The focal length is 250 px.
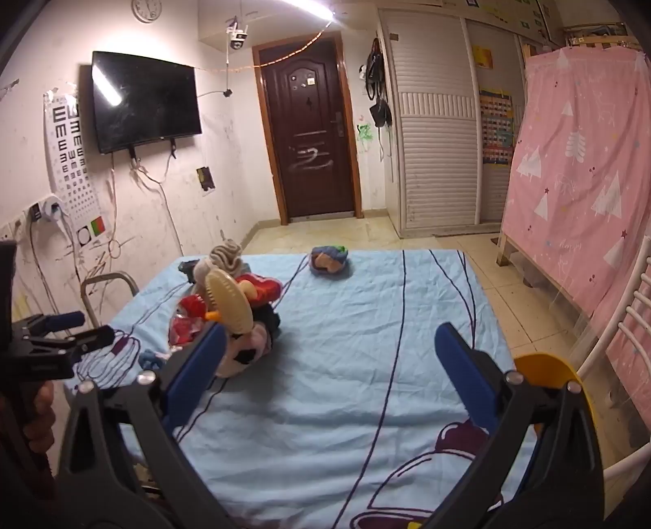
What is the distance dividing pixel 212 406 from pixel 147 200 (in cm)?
134.6

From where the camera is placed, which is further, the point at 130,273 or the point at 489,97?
the point at 489,97

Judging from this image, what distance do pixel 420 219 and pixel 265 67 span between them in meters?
2.17

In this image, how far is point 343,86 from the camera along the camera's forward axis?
198.3cm

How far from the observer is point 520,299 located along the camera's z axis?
1.19m

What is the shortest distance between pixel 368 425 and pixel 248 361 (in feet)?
0.39

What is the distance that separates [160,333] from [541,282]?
5.808 ft

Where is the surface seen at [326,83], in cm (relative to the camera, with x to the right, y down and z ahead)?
(0.7, -180.0, 203.8)

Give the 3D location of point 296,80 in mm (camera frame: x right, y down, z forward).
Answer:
(-304, -1859, 2030)

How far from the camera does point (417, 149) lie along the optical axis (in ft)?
5.60

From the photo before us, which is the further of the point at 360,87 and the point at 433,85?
the point at 360,87

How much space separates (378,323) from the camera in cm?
27.5

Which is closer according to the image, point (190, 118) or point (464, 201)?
point (190, 118)

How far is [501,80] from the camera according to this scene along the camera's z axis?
1308 millimetres

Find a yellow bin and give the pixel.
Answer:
[546, 371]

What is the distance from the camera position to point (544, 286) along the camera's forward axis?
1087mm

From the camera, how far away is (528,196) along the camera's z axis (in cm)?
110.0

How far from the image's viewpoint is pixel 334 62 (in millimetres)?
1903
